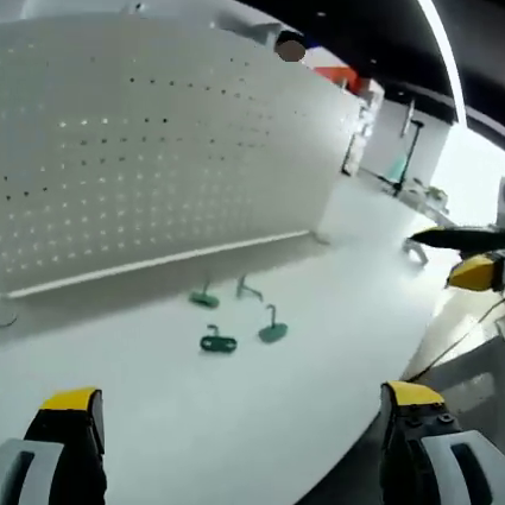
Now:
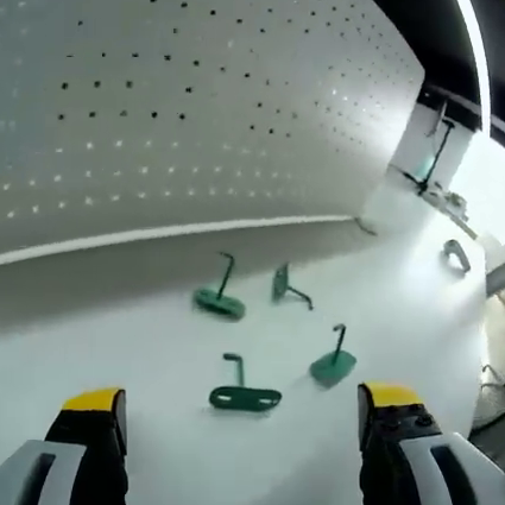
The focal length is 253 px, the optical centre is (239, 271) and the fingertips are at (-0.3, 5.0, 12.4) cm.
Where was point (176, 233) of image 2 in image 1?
[173, 259]
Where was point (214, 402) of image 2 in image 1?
[201, 346]
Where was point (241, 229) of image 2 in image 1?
[220, 253]
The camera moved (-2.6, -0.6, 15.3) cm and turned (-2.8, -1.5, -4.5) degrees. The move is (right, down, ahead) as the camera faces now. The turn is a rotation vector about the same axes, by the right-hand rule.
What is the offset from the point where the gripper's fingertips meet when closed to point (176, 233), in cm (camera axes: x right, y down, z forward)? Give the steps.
Match in image 1: (173, 259)
Lens distortion: small
Corrected for the turn = (173, 259) rotated by (2.8, 1.5, 4.5) degrees = (181, 242)
Shift in y = 242 - 233 = 9 px, too small to triangulate
Depth ~ 26.7 cm
Right of the camera ~ -6.8 cm
Down from the camera ~ -4.1 cm
From the fingertips = (right, down, depth) - fingertips = (-6.8, -4.1, 26.7) - (-0.3, 5.0, 12.4) = (-6.5, -9.1, 14.3) cm
Would closing now pinch that exact spot? no
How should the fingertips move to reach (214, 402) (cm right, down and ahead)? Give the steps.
Match in image 1: (201, 346)
Lens distortion: too large to triangulate
Depth ~ 13.6 cm
Right of the camera ~ -1.5 cm
Down from the camera ~ 7.8 cm
From the fingertips = (right, down, depth) - fingertips = (-1.5, 7.8, 13.6) - (-0.3, 5.0, 12.4) = (-1.2, 2.8, 1.2) cm
Would closing now pinch that exact spot? no
